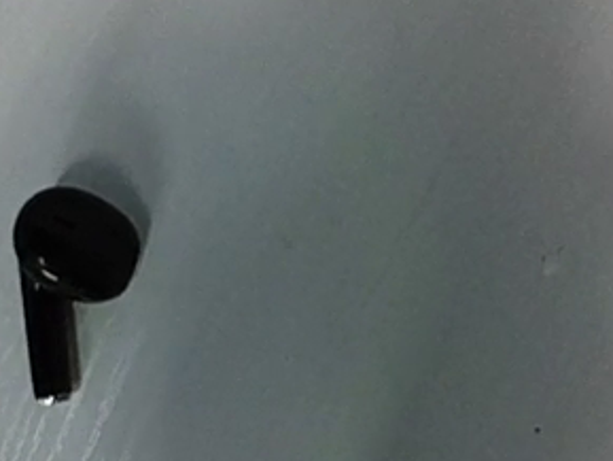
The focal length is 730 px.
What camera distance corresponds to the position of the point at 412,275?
0.100 m

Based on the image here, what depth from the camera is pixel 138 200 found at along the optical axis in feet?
0.346

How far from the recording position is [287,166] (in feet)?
0.338

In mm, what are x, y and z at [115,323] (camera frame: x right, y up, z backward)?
(-28, -13, -105)

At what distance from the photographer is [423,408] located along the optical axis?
0.323ft

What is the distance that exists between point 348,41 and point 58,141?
0.046 meters

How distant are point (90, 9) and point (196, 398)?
62 mm

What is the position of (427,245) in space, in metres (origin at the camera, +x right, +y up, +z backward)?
(0.017, -0.002, -0.100)

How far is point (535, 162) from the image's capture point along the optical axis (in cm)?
9.9

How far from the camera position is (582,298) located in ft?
0.317

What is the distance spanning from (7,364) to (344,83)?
67mm

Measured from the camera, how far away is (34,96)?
4.29 inches

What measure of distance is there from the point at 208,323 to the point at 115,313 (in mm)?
14

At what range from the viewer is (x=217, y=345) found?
10.3 cm

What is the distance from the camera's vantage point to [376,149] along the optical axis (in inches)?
4.00

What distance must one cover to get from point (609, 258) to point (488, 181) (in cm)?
2.0

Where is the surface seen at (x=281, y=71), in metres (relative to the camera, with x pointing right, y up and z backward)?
(-0.004, 0.023, -0.104)

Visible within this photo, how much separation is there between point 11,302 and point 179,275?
0.028m
